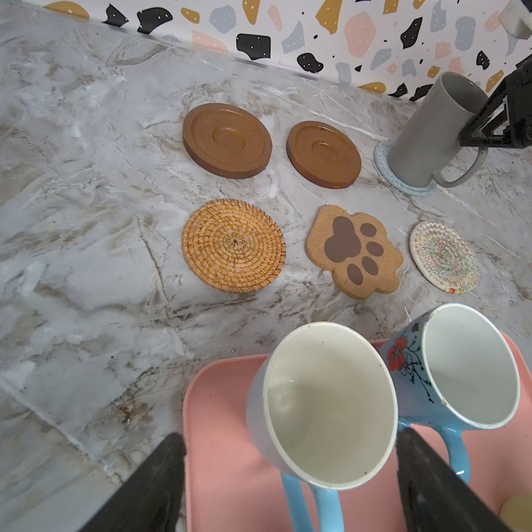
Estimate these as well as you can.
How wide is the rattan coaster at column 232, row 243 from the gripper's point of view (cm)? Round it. 11cm
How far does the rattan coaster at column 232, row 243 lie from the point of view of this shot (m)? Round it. 0.31m
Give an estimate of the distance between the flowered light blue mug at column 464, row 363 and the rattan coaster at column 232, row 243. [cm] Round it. 23cm
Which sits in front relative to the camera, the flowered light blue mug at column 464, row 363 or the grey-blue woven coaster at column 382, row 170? the flowered light blue mug
